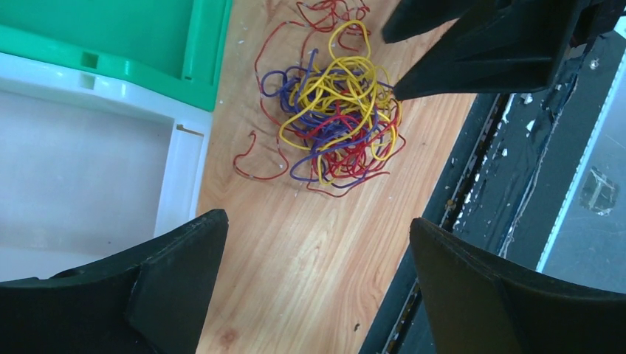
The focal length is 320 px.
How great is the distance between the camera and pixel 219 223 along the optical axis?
13.9 centimetres

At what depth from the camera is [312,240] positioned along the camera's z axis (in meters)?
0.27

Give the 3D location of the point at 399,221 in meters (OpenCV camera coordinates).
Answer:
(0.074, 0.038, 0.292)

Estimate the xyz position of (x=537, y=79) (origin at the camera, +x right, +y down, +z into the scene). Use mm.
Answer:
(113, -52, 163)

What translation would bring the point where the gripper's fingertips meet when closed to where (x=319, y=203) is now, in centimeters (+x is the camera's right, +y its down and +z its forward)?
(0.1, 0.1, 11.9)

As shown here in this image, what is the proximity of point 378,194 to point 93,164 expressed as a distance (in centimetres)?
22.0

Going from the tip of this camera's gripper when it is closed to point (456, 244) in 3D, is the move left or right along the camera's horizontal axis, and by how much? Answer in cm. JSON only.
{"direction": "right", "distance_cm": 4.6}

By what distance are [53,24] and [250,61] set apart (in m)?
0.13

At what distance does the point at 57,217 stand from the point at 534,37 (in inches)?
11.74

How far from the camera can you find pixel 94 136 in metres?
0.22

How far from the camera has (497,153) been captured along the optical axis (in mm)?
322

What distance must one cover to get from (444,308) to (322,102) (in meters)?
0.15

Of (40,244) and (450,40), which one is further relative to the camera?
(40,244)

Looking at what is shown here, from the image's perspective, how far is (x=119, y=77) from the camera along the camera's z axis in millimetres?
151

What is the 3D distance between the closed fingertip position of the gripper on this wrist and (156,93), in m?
0.11

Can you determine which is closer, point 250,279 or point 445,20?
point 445,20

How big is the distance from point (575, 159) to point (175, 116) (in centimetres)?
40.3

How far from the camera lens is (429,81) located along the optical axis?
0.18 meters

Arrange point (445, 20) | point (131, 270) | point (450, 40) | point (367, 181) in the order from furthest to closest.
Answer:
point (367, 181) > point (445, 20) > point (450, 40) > point (131, 270)

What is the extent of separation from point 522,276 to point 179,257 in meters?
0.10

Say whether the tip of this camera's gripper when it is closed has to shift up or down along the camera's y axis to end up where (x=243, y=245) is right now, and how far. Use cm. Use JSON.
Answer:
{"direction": "down", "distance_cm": 3.3}

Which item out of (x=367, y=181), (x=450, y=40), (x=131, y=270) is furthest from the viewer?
(x=367, y=181)

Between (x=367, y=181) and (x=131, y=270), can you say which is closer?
(x=131, y=270)

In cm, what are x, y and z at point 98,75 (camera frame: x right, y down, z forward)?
(-10.4, -4.9, 14.9)

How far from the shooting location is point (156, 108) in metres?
0.17

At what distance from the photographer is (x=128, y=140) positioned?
0.22 m

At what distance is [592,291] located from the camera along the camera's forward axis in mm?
67
